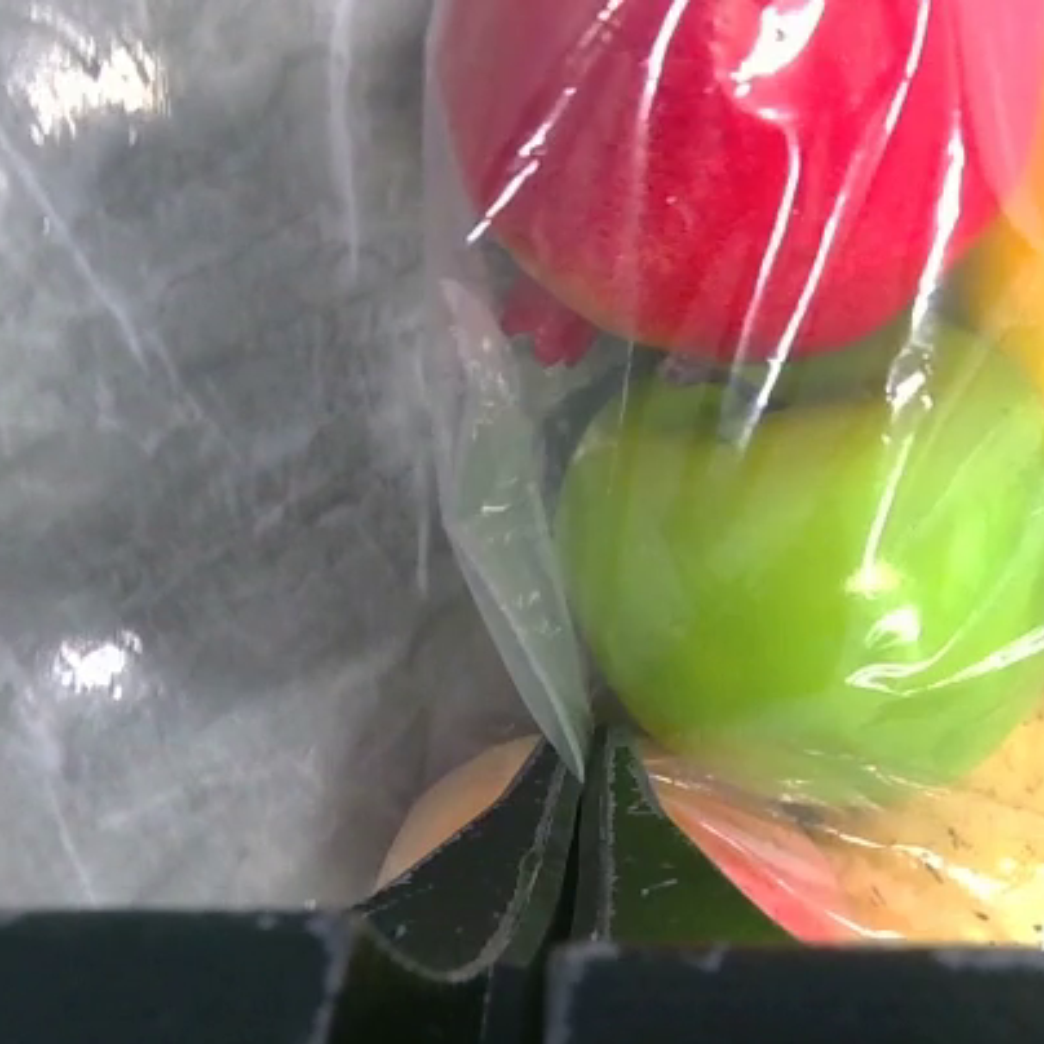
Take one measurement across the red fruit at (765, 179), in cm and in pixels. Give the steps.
Actual size ≈ 7.9 cm
Opposite edges: (463, 179), (1014, 179)
Size in the image = 1014 − 463 = 551 px
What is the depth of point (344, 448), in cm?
16.8
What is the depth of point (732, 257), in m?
0.134
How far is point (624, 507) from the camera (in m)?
0.145
